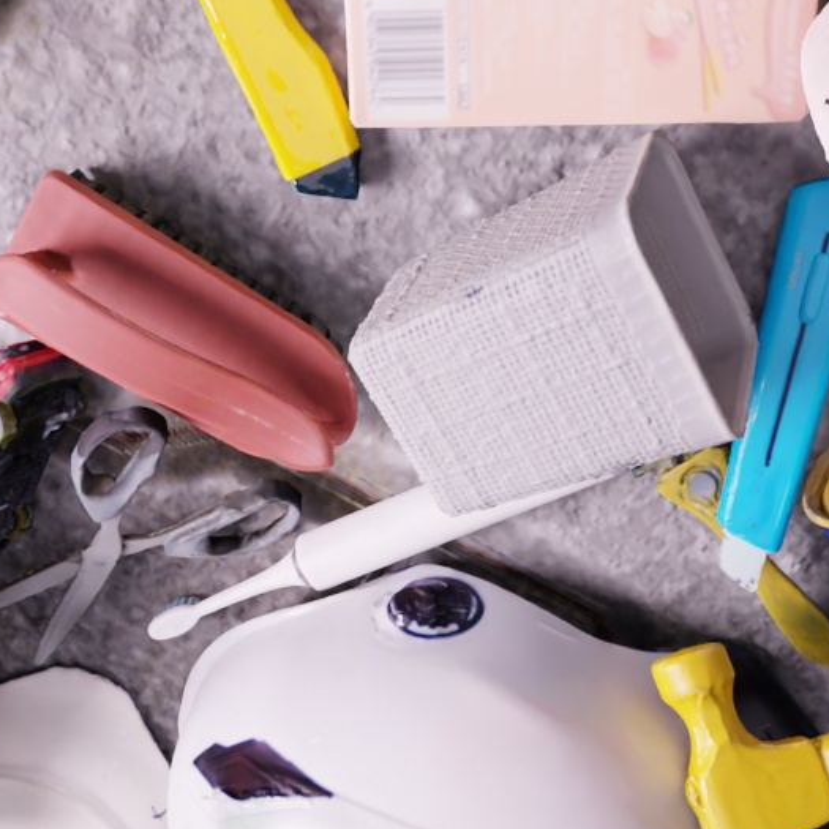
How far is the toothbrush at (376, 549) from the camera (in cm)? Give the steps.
Edges: (147, 630), (608, 477)
Actual span across the view: about 20.2 cm
Span in the image = sqrt((608 - 147)^2 + (630 - 477)^2) = 486 px
Focal length: about 1450 px
Distance from the camera = focal length * actual span / span in the image = 1450 * 20.2 / 486 = 60.3 cm
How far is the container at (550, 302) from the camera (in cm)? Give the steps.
Edges: (390, 431), (729, 263)
Actual span across the view: about 13.4 cm
Span in the image = sqrt((729 - 390)^2 + (431 - 263)^2) = 378 px
Distance from the camera = focal length * actual span / span in the image = 1450 * 13.4 / 378 = 51.4 cm
